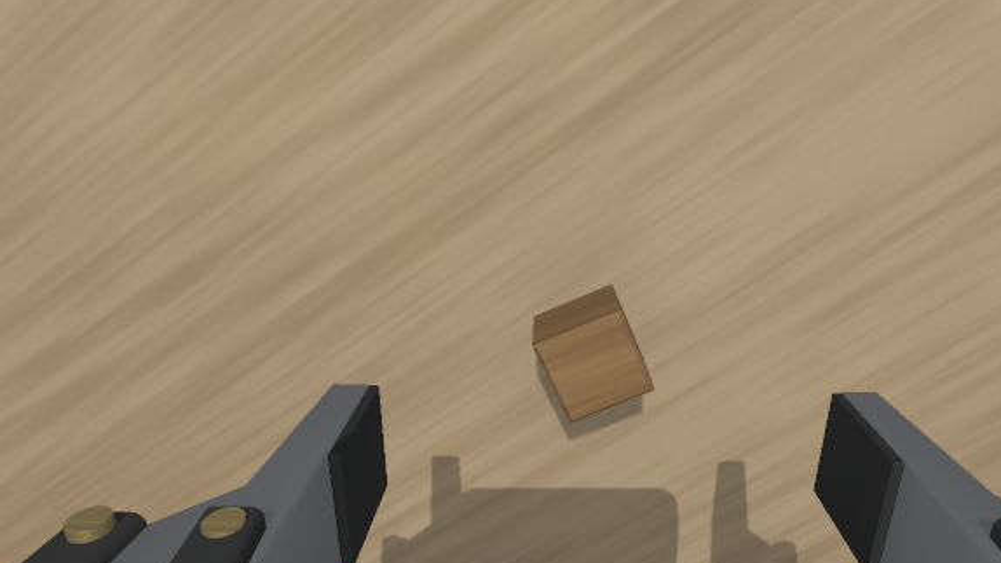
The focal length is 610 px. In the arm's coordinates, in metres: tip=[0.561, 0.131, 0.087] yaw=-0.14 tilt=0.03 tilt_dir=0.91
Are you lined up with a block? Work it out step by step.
Block: pixel (590, 354)
Spot straight below the gripper: (586, 340)
Error right in the picture: about 0.001 m
Error up in the picture: about -0.004 m
Picture right, in the arm's axes = (cos(yaw), sin(yaw)) = (cos(-0.14), sin(-0.14)) = (0.990, -0.140)
Picture up, in the arm's axes = (-sin(yaw), cos(yaw)) = (0.140, 0.990)
Move = error right * picture right + error up * picture up = 0.001 * (0.990, -0.140) + (-0.004) * (0.140, 0.990) = (0.000, -0.004) m
Target = tip + move = (0.561, 0.131) + (0.000, -0.004) = (0.561, 0.127) m
Length of the move = sqrt(0.000^2 + (-0.004)^2) = 0.004 m
Lined up (within 0.02 m)? 0.004 < 0.02, so yes
